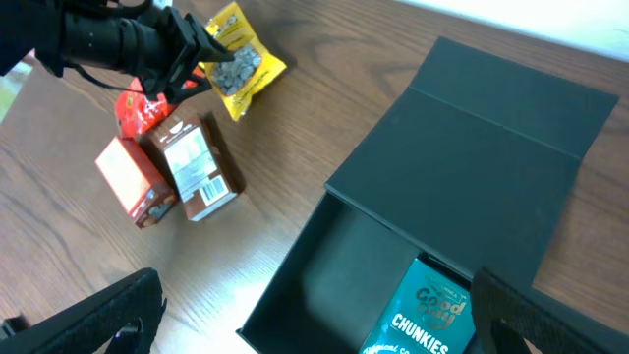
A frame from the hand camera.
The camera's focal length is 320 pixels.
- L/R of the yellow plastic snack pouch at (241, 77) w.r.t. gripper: Left.
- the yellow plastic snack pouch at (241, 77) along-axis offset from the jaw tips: 41cm.
